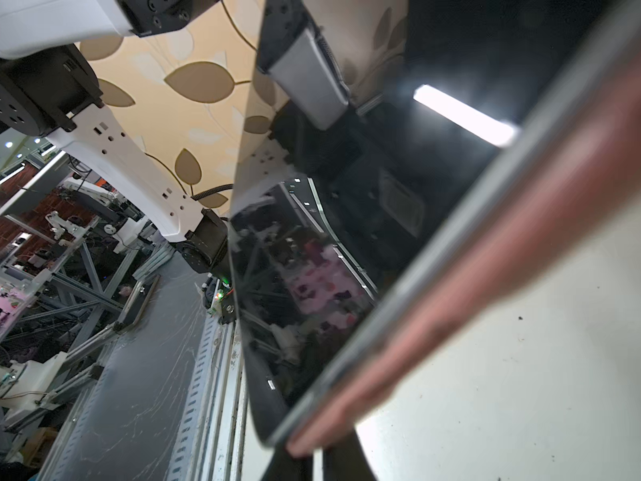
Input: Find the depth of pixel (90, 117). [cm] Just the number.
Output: 31.9
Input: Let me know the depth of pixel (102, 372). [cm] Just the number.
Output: 66.5
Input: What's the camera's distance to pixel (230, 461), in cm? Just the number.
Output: 32.9
